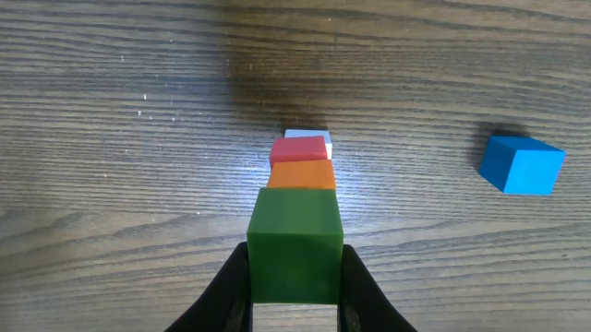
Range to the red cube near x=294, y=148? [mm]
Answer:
~140 mm
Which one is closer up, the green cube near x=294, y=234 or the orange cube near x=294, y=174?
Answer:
the green cube
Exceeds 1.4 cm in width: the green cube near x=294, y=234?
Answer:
yes
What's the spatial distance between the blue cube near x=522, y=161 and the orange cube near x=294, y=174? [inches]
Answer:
~5.0 in
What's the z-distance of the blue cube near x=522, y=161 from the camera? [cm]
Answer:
~15.8 cm
